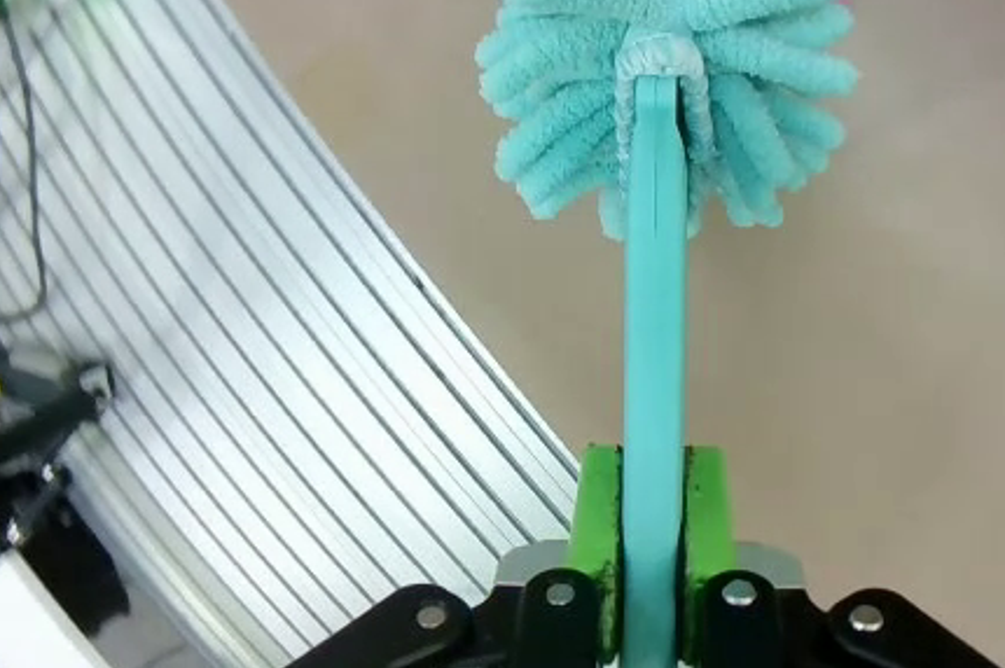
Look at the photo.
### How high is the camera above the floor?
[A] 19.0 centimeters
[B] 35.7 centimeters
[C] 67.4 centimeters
B

